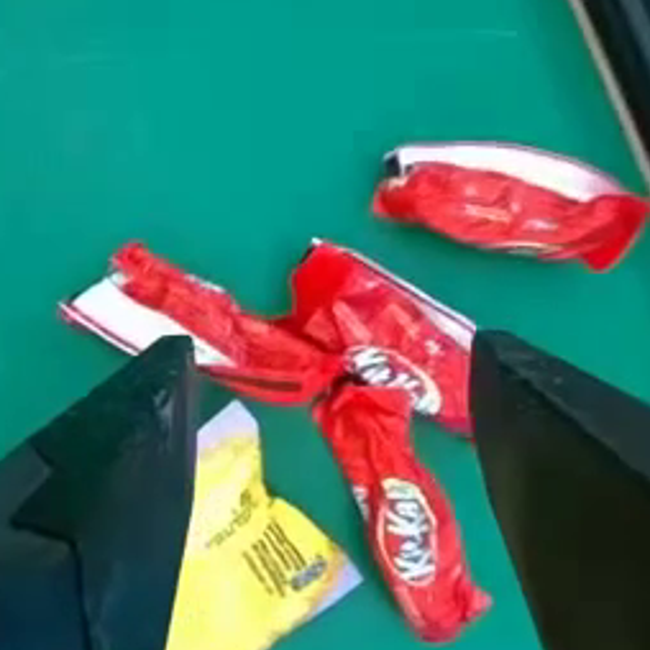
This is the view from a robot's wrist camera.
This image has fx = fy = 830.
Viewing this photo on a small screen that starts at the top and scrolls down, which of the yellow packet at pixel (269,574) or the red candy packet at pixel (515,200) comes into view first?
The red candy packet
If a wiper moved rightward across the whole photo, which would it pass later, the yellow packet at pixel (269,574) or the red candy packet at pixel (515,200)?
The red candy packet
With x counting up from the image's left edge, would assigning the red candy packet at pixel (515,200)'s x to the yellow packet at pixel (269,574) by mistake give an x that is too large or too small?
Too large
